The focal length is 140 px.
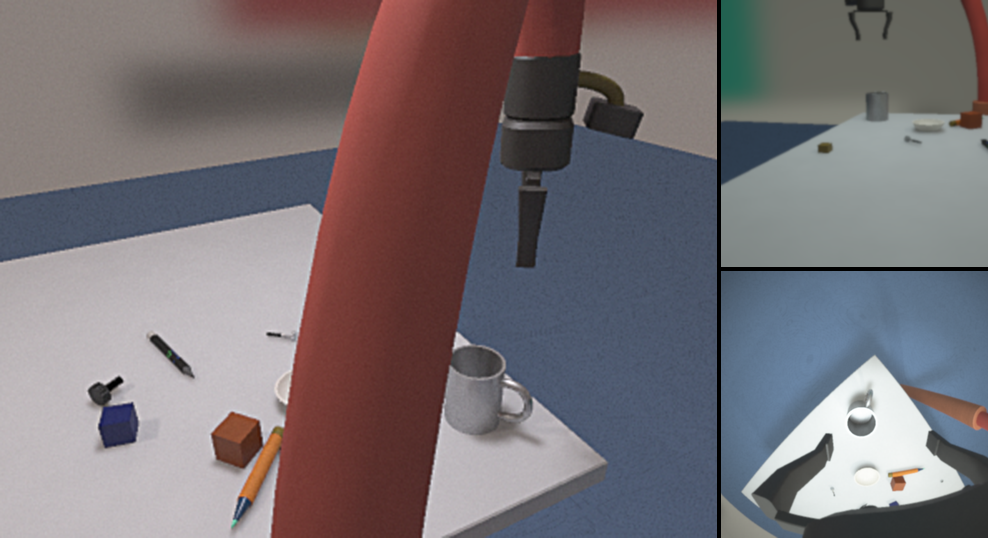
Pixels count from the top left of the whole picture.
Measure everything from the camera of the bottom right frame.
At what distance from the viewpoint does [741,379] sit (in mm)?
1248

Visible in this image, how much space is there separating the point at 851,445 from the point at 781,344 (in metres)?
1.325

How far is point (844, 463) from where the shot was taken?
38.4 centimetres

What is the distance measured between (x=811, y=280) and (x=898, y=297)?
974 mm

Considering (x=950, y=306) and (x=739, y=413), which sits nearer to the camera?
(x=950, y=306)

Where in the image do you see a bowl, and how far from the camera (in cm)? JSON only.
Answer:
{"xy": [866, 477], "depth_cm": 39.1}

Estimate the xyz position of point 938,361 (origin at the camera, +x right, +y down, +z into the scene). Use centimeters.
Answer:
(87.9, -45.6, 120.1)

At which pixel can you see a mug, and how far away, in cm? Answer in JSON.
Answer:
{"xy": [861, 418], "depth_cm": 34.8}

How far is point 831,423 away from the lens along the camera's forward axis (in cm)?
35.6

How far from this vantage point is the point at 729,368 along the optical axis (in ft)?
3.987

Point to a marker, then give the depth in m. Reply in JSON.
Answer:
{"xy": [904, 472], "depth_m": 0.378}

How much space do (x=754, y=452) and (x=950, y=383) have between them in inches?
103.89

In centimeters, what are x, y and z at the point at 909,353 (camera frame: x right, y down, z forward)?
(53.5, -50.3, 119.3)

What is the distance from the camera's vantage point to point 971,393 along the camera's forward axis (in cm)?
126.8

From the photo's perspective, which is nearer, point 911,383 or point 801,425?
point 801,425

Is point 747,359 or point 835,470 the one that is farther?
point 747,359

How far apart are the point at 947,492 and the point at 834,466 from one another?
54.0 cm

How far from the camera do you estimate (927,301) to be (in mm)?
1049

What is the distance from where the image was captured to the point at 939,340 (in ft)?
3.768

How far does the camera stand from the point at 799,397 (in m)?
1.294

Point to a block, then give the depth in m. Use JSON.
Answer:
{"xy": [897, 483], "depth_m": 0.360}
